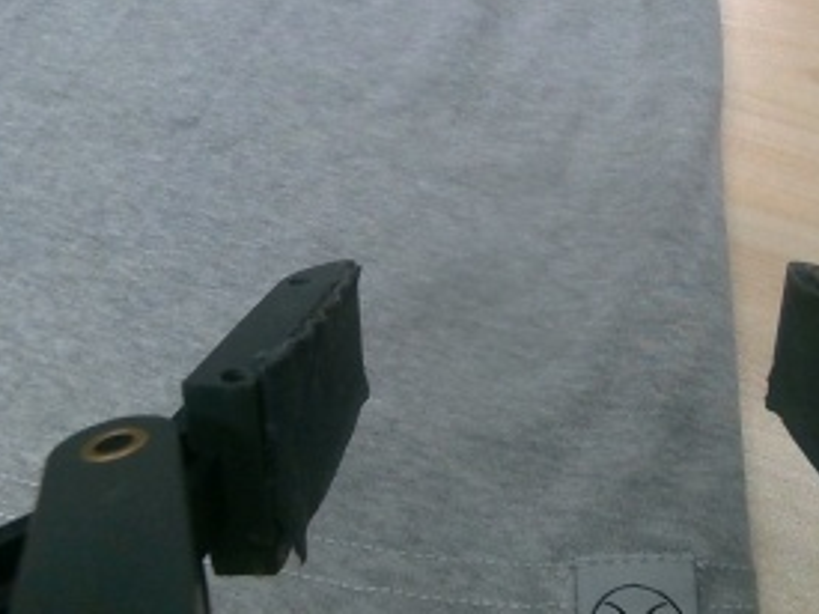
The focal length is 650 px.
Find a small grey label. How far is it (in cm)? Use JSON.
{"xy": [629, 585], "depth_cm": 11.8}
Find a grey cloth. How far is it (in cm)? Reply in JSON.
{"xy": [218, 93], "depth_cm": 18.8}
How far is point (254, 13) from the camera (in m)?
0.206
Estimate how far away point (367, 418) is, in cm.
13.8
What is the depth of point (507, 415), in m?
0.137
